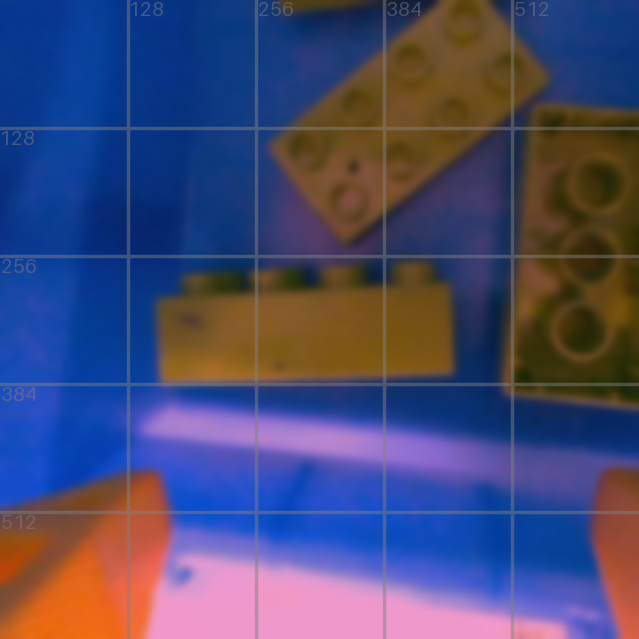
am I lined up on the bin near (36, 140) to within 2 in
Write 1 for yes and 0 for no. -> 0
